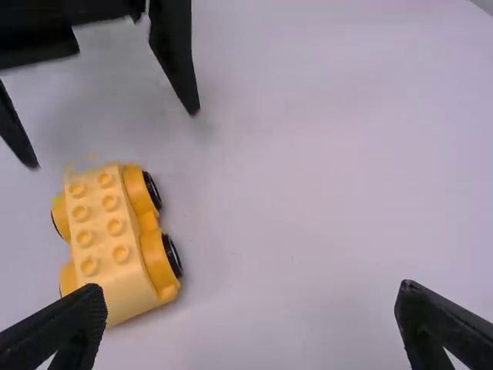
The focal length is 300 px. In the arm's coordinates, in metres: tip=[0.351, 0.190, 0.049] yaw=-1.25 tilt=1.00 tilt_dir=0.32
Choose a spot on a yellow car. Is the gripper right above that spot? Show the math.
Yellow car: at (105, 212)
Spot straight below the gripper: (250, 330)
Offset right in the image ≈ -0.078 m
Offset up in the image ≈ 0.054 m
Image right, in the arm's axes = (cos(yaw), sin(yaw)) = (cos(-1.25), sin(-1.25)) = (0.315, -0.949)
Image up, in the arm's axes = (-sin(yaw), cos(yaw)) = (0.949, 0.315)
Move = offset right · image right + offset up · image up = -0.078 · (0.315, -0.949) + 0.054 · (0.949, 0.315) = (0.027, 0.091) m
Target = tip + move = (0.351, 0.190) + (0.027, 0.091) = (0.378, 0.281) m
Distance to move = √(0.027² + 0.091²) = 0.095 m
Lined up (within 0.02 m)? 0.095 ≥ 0.02, so no
